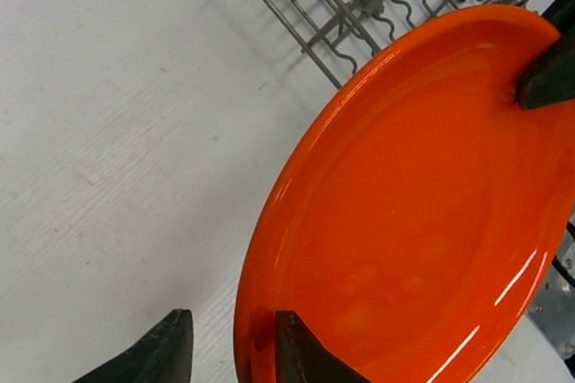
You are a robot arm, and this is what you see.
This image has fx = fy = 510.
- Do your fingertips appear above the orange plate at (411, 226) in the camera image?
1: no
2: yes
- 1: no
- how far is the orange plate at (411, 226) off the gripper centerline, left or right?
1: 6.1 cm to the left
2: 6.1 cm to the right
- 2: 6.1 cm to the right
